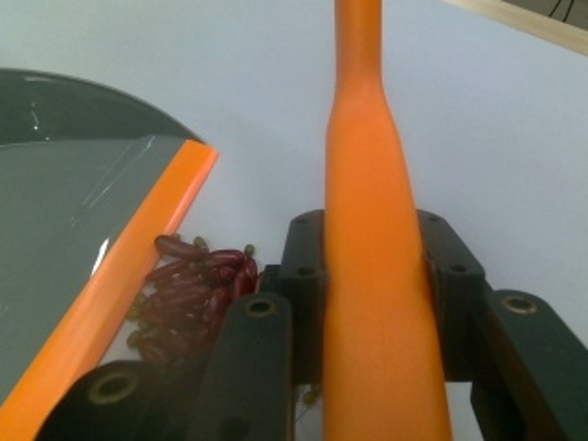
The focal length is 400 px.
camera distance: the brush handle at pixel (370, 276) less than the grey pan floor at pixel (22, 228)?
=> Yes.
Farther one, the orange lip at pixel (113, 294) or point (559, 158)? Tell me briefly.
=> Point (559, 158) is further.
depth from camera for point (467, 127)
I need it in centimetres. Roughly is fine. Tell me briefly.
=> The depth is 22 cm.
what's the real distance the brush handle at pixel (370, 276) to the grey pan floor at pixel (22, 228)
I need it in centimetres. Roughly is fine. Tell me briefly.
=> Close to 16 cm.
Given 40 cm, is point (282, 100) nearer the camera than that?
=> Yes.
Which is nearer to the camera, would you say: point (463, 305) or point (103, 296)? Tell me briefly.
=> Point (463, 305) is closer to the camera.
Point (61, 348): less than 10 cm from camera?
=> No.
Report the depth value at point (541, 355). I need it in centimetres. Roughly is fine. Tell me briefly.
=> I'd say 5 cm.
